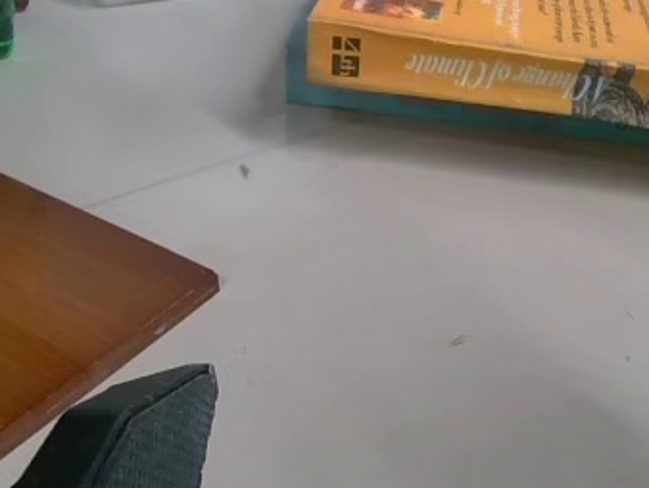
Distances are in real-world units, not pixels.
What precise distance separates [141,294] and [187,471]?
0.578 ft

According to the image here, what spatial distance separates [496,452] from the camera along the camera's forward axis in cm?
20.8

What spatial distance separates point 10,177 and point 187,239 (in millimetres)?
90

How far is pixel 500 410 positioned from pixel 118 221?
16.6 cm

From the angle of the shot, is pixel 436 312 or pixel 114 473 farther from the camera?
pixel 436 312

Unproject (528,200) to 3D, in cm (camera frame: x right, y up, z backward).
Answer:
(9.0, 1.9, -33.2)

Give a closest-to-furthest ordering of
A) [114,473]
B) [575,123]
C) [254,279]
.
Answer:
1. [114,473]
2. [254,279]
3. [575,123]

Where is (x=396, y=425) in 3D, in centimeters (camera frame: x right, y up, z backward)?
(2.1, -5.3, -21.7)

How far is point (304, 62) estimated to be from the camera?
0.39 meters

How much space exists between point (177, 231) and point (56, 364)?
86mm

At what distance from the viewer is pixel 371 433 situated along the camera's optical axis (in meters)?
0.21

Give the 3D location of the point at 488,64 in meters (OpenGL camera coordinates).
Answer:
(0.073, 0.079, -0.339)

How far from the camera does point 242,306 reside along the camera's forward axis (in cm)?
26.4

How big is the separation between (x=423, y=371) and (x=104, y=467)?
177mm

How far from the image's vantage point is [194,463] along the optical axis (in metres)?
0.09

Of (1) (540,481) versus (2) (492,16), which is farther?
(2) (492,16)

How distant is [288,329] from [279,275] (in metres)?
0.03

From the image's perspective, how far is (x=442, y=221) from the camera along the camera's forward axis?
31.5 cm

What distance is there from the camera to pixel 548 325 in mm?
258

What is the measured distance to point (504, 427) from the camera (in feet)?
0.71

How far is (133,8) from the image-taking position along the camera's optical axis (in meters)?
0.51

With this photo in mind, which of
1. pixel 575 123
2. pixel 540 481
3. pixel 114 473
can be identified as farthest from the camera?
pixel 575 123

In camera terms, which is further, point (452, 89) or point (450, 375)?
point (452, 89)
